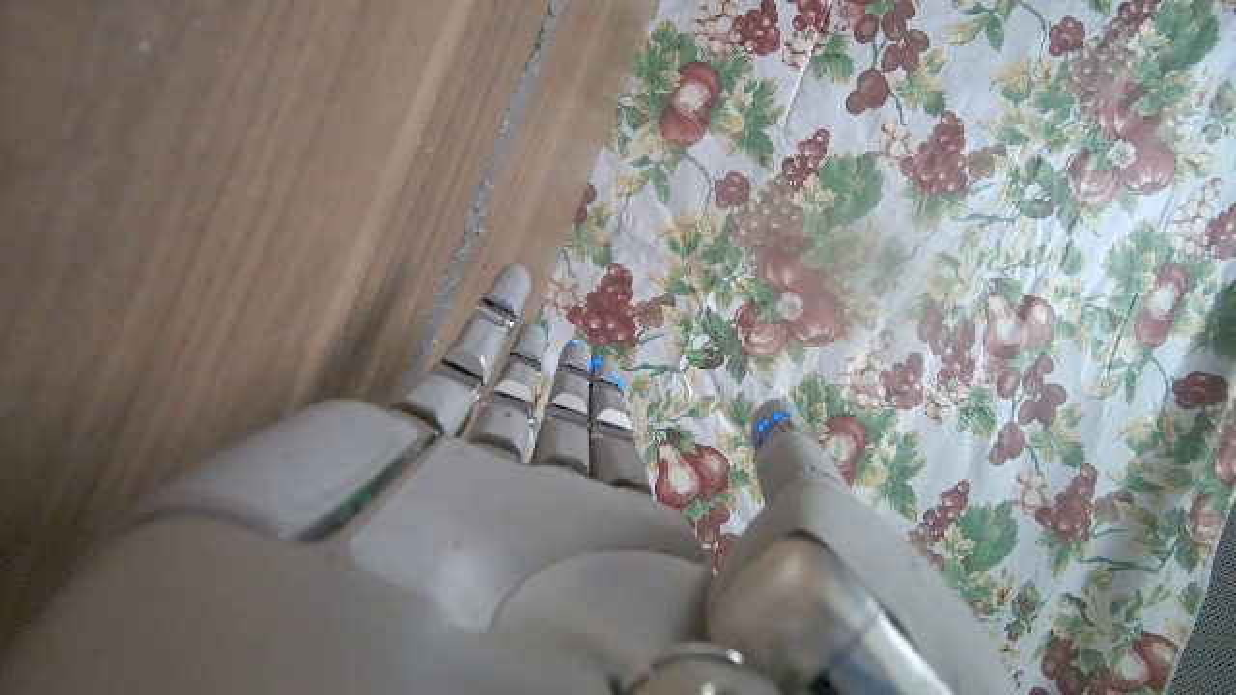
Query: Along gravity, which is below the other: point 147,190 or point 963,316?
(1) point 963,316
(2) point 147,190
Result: 2
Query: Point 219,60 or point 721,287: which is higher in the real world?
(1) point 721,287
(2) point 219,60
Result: 1
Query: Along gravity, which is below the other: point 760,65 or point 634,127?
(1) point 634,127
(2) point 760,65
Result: 1
